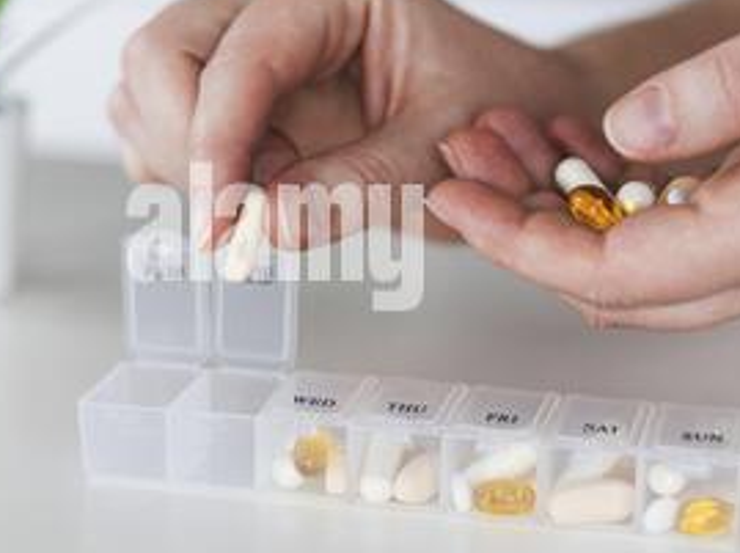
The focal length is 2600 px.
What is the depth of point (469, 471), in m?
0.587
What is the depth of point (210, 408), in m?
0.601
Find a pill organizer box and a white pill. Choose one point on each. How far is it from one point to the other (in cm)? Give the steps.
Pill organizer box: pixel (386, 427), depth: about 58.6 cm
White pill: pixel (246, 237), depth: about 63.2 cm
Difference across the image: about 5.4 cm
Depth difference = 63.2 - 58.6 = 4.6 cm
Total distance = sqrt(difference across the image^2 + depth difference^2) = sqrt(5.4^2 + 4.6^2) = 7.1 cm
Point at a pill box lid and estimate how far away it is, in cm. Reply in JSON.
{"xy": [166, 298], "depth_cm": 64.8}
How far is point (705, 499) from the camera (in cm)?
57.7
